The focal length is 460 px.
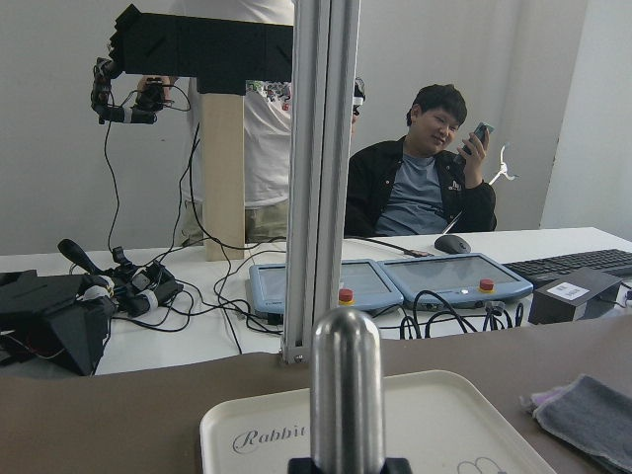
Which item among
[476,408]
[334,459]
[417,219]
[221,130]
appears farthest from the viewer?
[417,219]

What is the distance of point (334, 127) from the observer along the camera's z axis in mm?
484

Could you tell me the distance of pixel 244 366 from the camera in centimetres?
55.7

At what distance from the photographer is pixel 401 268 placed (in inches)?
42.13

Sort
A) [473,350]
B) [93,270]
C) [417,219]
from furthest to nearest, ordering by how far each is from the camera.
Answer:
[417,219]
[93,270]
[473,350]

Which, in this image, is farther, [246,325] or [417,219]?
[417,219]

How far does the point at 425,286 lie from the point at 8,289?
753mm

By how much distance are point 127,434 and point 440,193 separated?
1.467m

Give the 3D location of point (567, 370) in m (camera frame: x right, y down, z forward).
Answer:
(0.321, 0.168, 0.586)

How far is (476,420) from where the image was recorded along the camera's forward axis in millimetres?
489

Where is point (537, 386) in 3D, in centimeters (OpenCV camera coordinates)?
(26.6, 17.7, 55.2)

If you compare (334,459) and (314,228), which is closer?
(334,459)

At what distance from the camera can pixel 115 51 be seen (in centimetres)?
96.7

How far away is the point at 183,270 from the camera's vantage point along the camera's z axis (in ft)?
3.532

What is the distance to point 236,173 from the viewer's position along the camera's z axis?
1.090m

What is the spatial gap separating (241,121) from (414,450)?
0.819 meters

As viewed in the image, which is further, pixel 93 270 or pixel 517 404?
pixel 93 270

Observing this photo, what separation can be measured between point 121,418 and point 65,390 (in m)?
0.086

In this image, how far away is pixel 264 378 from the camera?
53.8 cm

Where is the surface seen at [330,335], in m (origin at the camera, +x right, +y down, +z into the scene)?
(0.004, 0.029, 0.140)

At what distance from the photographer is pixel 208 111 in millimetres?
1033

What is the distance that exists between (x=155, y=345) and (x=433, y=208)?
1.191 m

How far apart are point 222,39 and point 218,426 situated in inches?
32.45
